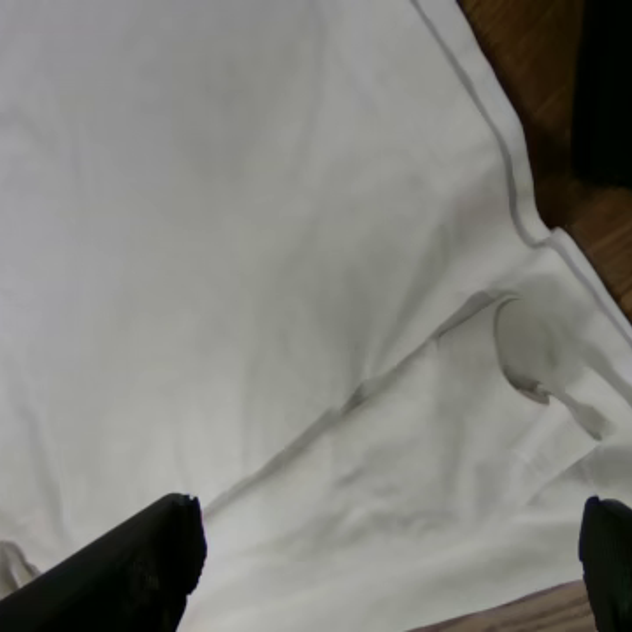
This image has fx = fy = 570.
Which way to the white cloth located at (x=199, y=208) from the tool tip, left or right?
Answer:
Left.
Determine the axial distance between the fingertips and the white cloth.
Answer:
~14.5 cm.
